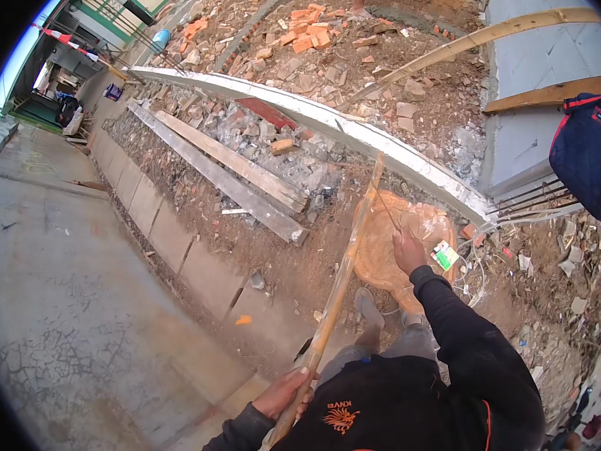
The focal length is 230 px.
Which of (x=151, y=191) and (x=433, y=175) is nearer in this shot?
(x=433, y=175)

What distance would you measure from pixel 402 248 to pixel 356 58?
1402mm

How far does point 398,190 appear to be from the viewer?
1.215 m

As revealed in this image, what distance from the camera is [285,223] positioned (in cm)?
132.5

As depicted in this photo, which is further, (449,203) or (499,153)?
(449,203)

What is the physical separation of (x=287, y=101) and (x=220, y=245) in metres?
1.113

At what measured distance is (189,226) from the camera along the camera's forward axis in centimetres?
178.7

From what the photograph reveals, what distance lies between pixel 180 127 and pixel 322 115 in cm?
147.5

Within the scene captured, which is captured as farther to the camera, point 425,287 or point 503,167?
point 503,167

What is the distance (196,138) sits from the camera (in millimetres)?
1747

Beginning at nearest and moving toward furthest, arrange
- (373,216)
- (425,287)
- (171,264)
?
(425,287), (373,216), (171,264)

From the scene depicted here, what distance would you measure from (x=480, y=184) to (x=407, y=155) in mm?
492

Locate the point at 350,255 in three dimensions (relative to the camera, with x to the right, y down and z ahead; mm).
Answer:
(118, 71, 539)

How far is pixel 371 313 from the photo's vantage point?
1177 millimetres

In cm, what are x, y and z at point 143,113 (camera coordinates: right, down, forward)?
(-210.0, -146.8, 225.2)

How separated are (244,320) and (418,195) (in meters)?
1.441

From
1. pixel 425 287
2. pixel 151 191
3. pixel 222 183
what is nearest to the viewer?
pixel 425 287

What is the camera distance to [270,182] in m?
1.395

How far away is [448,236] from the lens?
0.638 m

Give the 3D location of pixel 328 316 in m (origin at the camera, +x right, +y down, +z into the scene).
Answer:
(0.055, 0.187, 0.446)

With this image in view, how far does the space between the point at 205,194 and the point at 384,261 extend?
1.450 meters

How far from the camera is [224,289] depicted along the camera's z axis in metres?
1.657

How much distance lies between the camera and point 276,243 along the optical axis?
4.788ft
